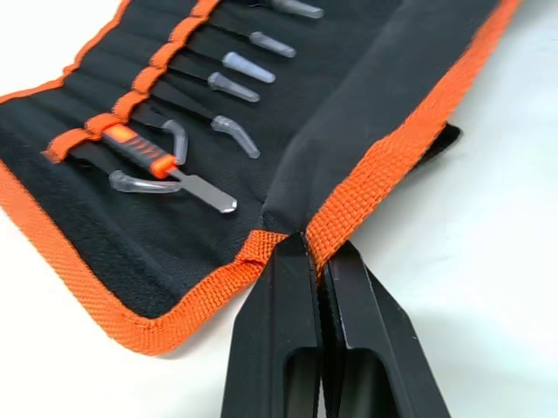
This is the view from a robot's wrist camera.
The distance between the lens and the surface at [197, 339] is 9.8cm.
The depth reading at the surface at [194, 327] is 9.5cm.
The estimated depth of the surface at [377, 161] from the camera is 9.1cm.
